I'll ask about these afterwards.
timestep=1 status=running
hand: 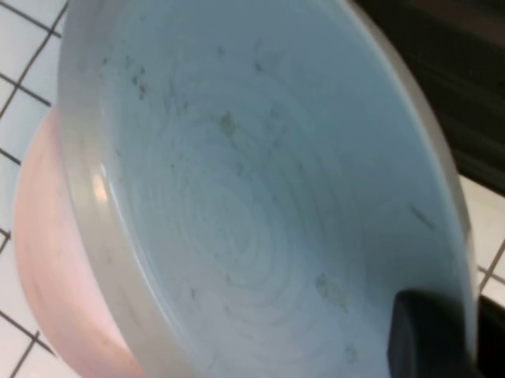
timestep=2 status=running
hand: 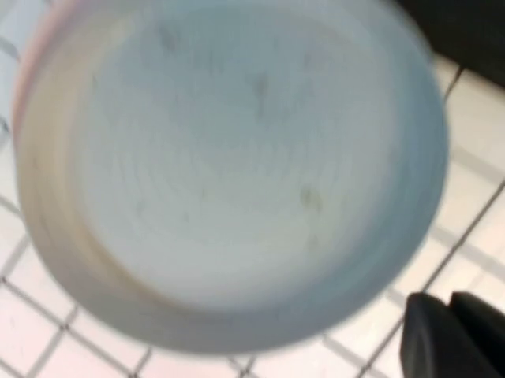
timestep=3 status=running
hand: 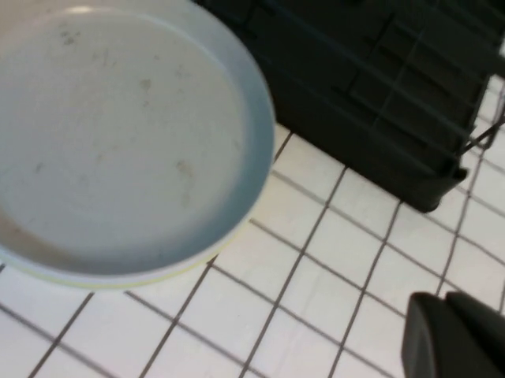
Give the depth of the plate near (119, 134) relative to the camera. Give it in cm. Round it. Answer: 30
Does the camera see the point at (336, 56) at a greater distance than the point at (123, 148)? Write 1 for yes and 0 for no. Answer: 1
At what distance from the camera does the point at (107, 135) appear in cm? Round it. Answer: 30
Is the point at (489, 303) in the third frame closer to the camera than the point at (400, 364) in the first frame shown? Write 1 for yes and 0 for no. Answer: 0
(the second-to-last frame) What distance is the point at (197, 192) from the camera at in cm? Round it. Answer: 26
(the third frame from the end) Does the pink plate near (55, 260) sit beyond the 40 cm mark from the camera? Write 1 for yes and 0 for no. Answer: 0
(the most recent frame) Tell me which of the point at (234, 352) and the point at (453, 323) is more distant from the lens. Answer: point at (234, 352)
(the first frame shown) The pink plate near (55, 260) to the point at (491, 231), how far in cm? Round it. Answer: 27
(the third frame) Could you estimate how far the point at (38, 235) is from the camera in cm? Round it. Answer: 26
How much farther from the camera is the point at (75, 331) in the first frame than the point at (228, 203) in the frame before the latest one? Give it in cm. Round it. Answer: 5
